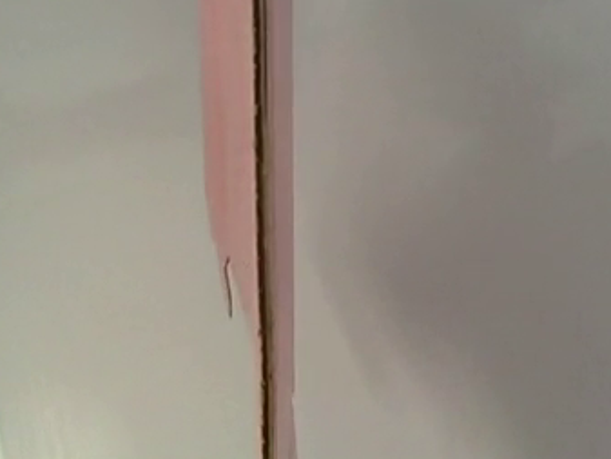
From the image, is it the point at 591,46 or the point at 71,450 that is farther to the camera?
the point at 591,46

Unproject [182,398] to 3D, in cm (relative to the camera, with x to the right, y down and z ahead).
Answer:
(-7.8, 10.6, 43.9)

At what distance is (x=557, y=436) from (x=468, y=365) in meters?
0.061

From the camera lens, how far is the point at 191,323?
463 millimetres

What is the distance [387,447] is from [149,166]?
271 millimetres

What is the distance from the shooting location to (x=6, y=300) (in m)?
0.493

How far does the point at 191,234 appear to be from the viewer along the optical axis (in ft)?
1.633

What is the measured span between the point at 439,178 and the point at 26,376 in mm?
310

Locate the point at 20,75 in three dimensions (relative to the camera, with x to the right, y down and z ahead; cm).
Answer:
(-24.7, -13.4, 60.4)

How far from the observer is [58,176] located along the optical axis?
0.542 meters

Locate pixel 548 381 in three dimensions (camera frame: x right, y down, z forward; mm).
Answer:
(140, 88, 413)

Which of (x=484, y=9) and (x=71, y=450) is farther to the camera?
(x=484, y=9)

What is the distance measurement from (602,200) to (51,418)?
0.382 metres

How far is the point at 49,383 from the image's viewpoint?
0.456 metres

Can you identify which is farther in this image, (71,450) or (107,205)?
(107,205)

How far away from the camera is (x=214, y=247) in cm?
48.9

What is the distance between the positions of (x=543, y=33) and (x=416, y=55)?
94 millimetres

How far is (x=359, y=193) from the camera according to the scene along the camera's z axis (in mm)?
495

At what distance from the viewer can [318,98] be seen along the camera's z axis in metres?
0.542

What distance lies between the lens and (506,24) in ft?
1.807

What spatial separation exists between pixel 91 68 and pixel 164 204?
0.536 feet
